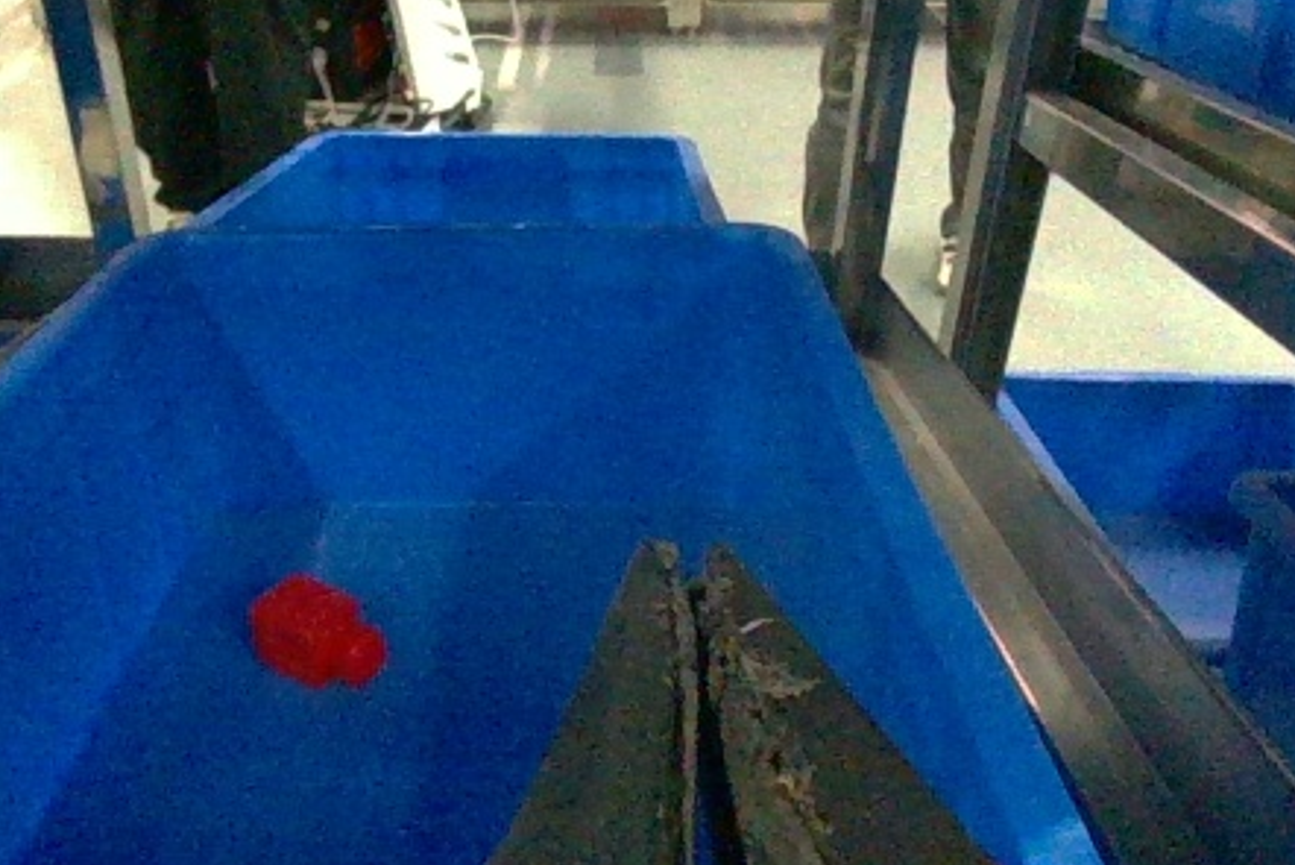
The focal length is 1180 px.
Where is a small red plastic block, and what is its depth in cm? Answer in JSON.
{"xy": [314, 637], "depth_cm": 51.9}
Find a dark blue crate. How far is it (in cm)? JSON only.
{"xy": [347, 177], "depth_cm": 102.2}
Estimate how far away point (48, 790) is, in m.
0.45
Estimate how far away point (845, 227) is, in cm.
99.2
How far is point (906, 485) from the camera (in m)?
0.38
